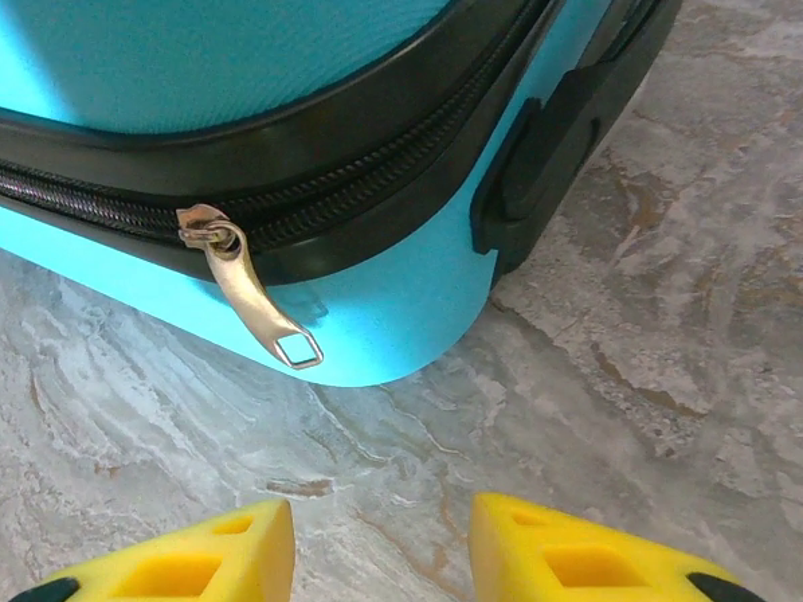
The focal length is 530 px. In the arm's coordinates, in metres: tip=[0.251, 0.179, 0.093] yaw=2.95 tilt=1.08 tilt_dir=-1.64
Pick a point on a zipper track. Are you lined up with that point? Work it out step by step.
Zipper track: at (275, 218)
Going straight down, the gripper lands at: (441, 591)
Error right in the picture ≈ -0.012 m
Error up in the picture ≈ 0.048 m
Picture right, in the arm's axes = (cos(yaw), sin(yaw)) = (cos(2.95), sin(2.95)) = (-0.982, 0.190)
Picture up, in the arm's axes = (-sin(yaw), cos(yaw)) = (-0.190, -0.982)
Move = error right * picture right + error up * picture up = -0.012 * (-0.982, 0.190) + 0.048 * (-0.190, -0.982) = (0.003, -0.049) m
Target = tip + move = (0.251, 0.179) + (0.003, -0.049) = (0.254, 0.130) m
Distance to move = sqrt(0.003^2 + (-0.049)^2) = 0.049 m
Lined up (within 0.02 m)? 0.049 >= 0.02, so no
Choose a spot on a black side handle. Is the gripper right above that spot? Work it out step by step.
Black side handle: at (551, 141)
Going straight down, the gripper lands at: (441, 591)
Error right in the picture ≈ 0.047 m
Error up in the picture ≈ 0.085 m
Picture right, in the arm's axes = (cos(yaw), sin(yaw)) = (cos(2.95), sin(2.95)) = (-0.982, 0.190)
Picture up, in the arm's axes = (-sin(yaw), cos(yaw)) = (-0.190, -0.982)
Move = error right * picture right + error up * picture up = 0.047 * (-0.982, 0.190) + 0.085 * (-0.190, -0.982) = (-0.062, -0.075) m
Target = tip + move = (0.251, 0.179) + (-0.062, -0.075) = (0.189, 0.104) m
Distance to move = sqrt((-0.062)^2 + (-0.075)^2) = 0.097 m
Lined up (within 0.02 m)? 0.097 >= 0.02, so no
